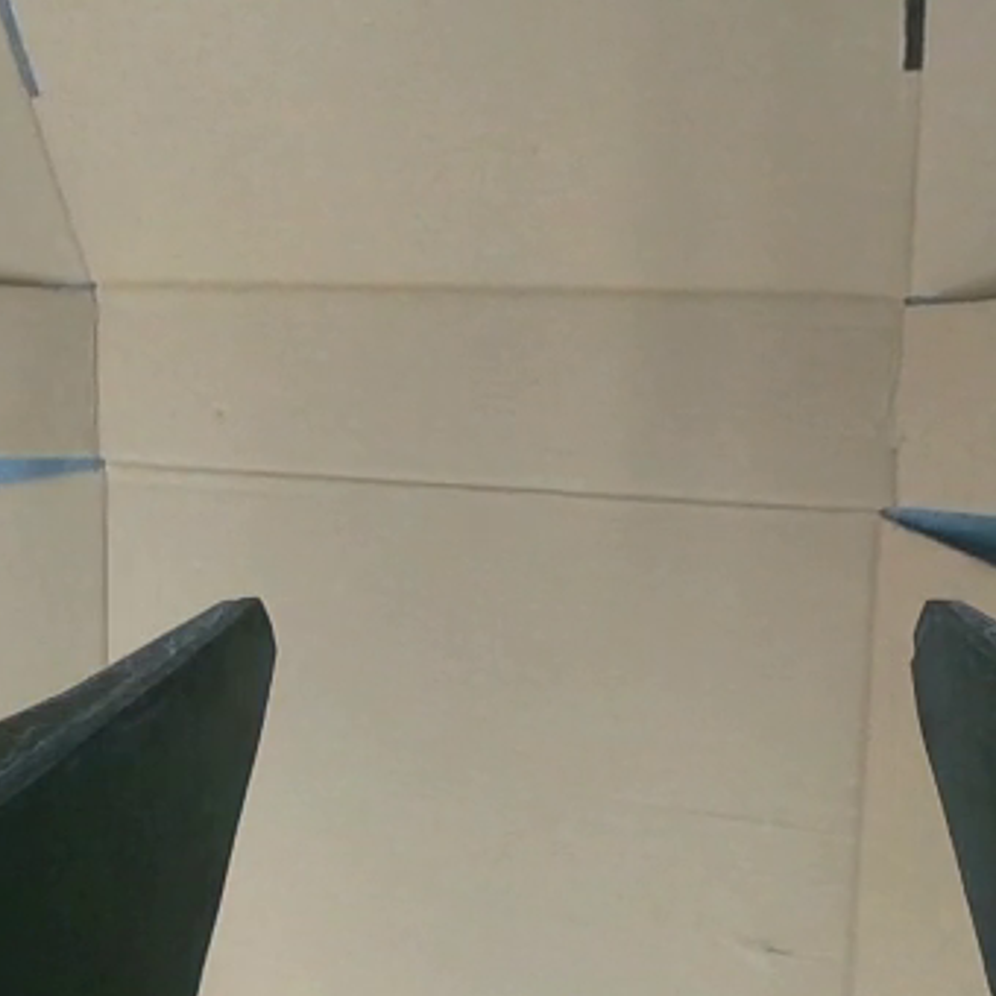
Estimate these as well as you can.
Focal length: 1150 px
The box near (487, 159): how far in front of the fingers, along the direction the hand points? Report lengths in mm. 206 mm
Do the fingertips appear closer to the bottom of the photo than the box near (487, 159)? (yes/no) yes
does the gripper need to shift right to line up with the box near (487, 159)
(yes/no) no
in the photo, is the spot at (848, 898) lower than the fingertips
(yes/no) yes
